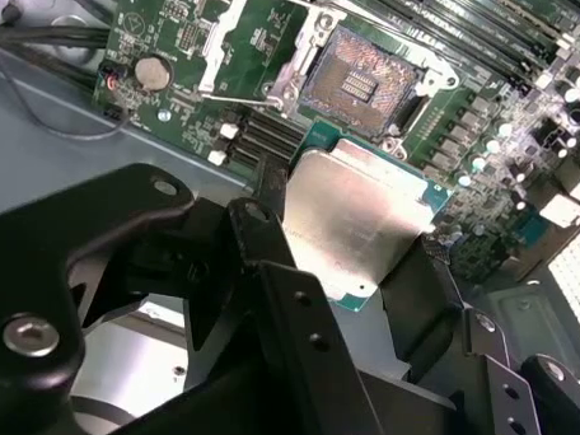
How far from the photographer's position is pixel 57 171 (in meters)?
0.269

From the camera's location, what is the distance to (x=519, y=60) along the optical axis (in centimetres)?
28.9

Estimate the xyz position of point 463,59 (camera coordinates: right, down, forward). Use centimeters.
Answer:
(10.2, -9.2, 29.5)

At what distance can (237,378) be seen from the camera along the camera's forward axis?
0.252ft

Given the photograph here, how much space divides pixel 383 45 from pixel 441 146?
7.3cm

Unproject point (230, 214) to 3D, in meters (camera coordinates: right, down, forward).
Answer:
(-0.013, -0.001, 0.110)

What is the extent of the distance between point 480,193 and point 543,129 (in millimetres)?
57

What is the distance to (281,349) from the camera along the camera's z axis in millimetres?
75

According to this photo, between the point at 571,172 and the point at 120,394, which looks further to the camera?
the point at 120,394

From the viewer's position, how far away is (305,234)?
0.149 meters

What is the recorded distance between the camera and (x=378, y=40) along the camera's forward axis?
29.1 centimetres

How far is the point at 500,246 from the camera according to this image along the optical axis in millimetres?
354

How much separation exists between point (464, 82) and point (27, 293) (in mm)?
287

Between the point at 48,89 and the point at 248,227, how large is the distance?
26.8 cm

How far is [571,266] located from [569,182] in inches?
2.08

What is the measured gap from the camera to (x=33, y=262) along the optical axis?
0.075 m

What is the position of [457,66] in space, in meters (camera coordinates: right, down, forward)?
(0.099, -0.089, 0.297)

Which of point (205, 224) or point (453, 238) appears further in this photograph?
point (453, 238)

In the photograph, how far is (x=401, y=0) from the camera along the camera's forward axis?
279 mm

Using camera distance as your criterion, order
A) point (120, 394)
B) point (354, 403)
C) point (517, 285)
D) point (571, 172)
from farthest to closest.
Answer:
point (120, 394) > point (517, 285) > point (571, 172) > point (354, 403)

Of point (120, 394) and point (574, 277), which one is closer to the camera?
point (574, 277)

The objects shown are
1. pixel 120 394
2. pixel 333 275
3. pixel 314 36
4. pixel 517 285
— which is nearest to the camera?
pixel 333 275

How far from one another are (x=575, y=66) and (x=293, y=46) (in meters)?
0.166
